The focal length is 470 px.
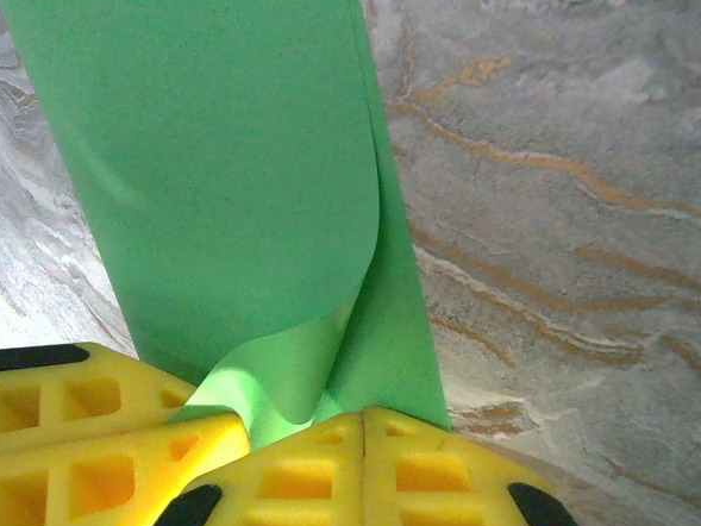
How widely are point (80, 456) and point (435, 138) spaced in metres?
0.083

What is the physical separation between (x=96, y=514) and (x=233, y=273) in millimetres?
51

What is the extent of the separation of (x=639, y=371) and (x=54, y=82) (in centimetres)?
14.7

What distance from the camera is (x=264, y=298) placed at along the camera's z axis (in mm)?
101

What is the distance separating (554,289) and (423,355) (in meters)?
0.026

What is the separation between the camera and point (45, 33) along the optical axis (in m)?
0.118

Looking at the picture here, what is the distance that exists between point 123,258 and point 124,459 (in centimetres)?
6.5

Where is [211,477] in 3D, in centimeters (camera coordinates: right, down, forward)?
(-2.0, 3.1, 6.8)

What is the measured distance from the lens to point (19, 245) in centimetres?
19.4

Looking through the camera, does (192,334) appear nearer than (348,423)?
No

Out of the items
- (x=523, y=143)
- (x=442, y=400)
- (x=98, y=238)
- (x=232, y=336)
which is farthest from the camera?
(x=98, y=238)

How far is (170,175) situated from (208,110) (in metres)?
0.022

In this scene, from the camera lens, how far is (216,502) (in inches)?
2.40

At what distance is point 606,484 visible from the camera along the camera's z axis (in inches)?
2.65

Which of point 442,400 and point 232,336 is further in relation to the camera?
point 232,336

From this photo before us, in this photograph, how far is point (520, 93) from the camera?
0.058 m

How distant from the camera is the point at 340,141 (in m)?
0.076

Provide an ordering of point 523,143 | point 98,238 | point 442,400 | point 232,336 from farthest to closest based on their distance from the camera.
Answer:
point 98,238
point 232,336
point 442,400
point 523,143

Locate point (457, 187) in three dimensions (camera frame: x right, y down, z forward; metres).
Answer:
(0.016, -0.011, 0.068)

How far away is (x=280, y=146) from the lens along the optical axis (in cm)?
8.4

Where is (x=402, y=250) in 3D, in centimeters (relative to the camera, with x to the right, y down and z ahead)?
(0.9, -0.2, 7.6)

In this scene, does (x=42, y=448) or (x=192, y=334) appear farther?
(x=192, y=334)

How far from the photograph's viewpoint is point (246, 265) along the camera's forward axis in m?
0.101
